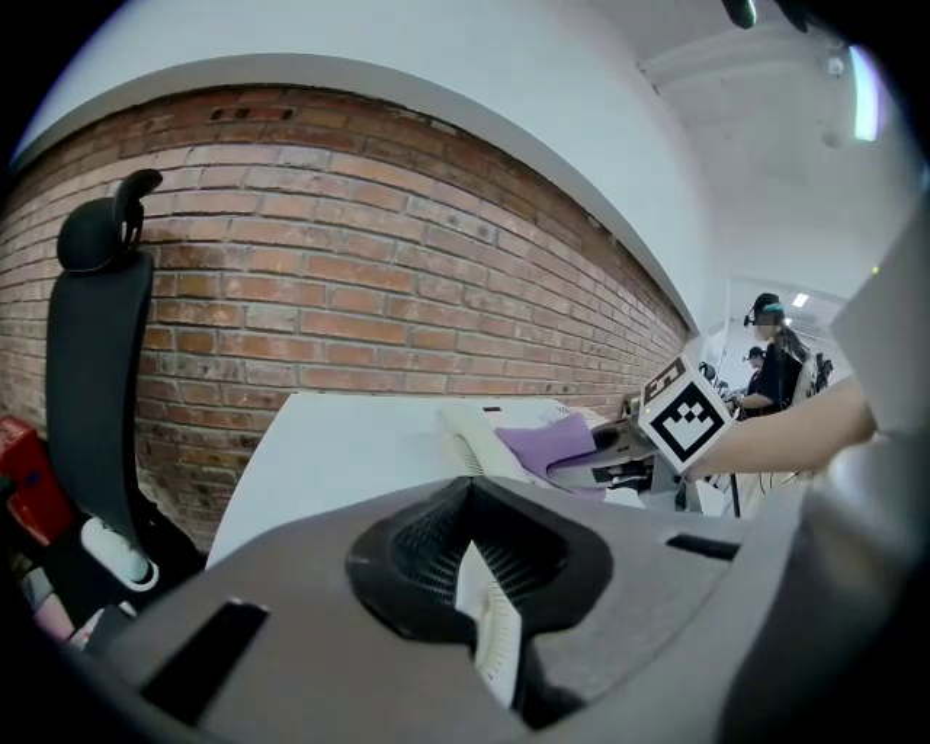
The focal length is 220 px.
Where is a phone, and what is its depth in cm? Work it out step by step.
Position in the image: (472, 445)
Endpoints: (456, 465), (496, 437)
Apparent span = sqrt((496 - 456)**2 + (465 - 437)**2) = 49 px
Real span ~ 6.1 cm
Distance from the camera = focal length * real span / apparent span = 220 * 6.1 / 49 = 27.4 cm
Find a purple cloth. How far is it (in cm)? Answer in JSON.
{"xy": [567, 438], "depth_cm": 23.2}
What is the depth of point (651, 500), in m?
0.165
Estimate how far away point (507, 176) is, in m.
0.489
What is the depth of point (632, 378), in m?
1.162
